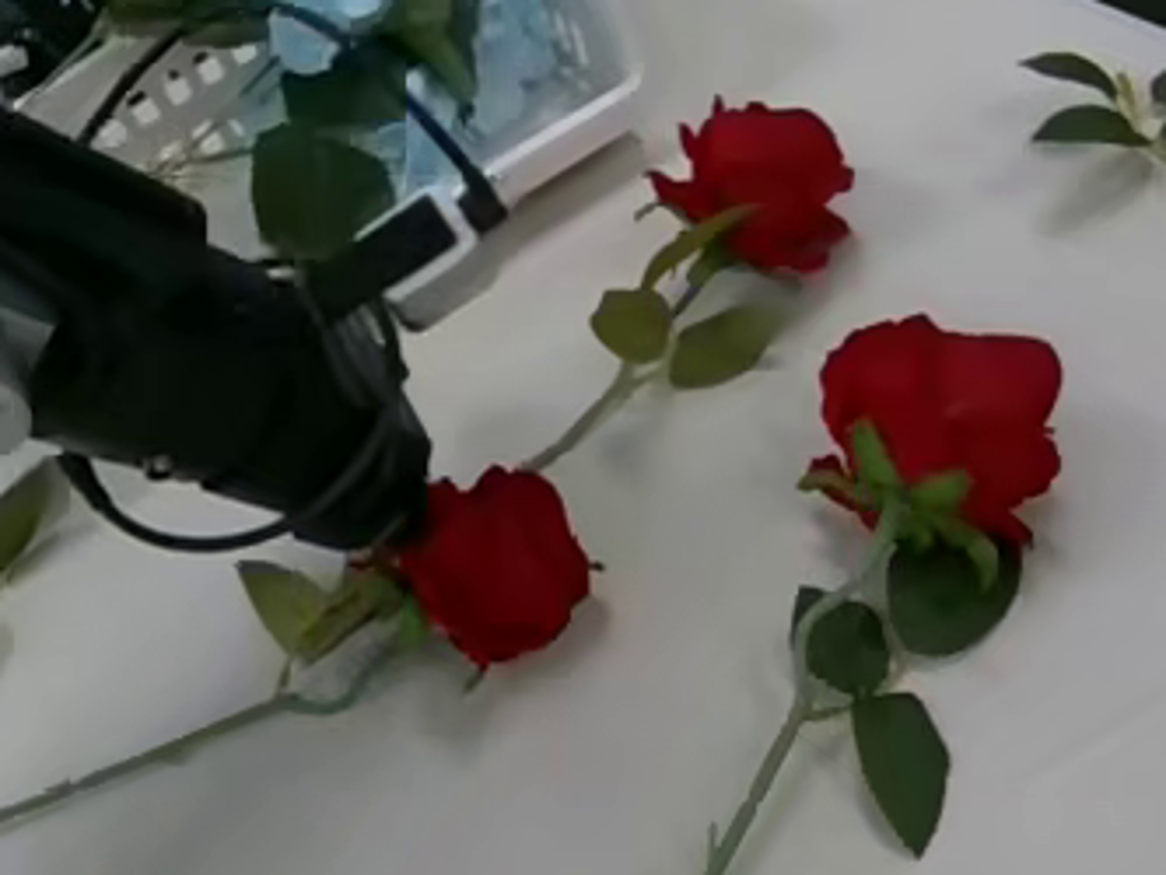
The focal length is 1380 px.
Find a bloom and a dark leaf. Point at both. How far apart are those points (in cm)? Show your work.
Bloom: at (926, 400), depth ~ 46.0 cm
Dark leaf: at (901, 757), depth ~ 44.0 cm
Offset across the image ~ 11.8 cm
Depth offset = 46.0 - 44.0 = 2.0 cm
Distance = sqrt(offset across the image**2 + depth offset**2) = sqrt(11.8**2 + 2.0**2) = 12.0 cm
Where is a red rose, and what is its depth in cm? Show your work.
Pixel: (786, 173)
Opposite edges: (698, 131), (846, 237)
Size in pixels = sqrt((846 - 698)**2 + (237 - 131)**2) = 182 px
Real size ~ 8.1 cm
Distance = focal length * real size / size in pixels = 1380 * 8.1 / 182 = 61.4 cm
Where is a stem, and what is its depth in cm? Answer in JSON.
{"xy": [880, 547], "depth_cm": 47.6}
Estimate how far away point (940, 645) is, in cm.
46.4
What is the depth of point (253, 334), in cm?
47.2
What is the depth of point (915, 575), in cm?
47.9
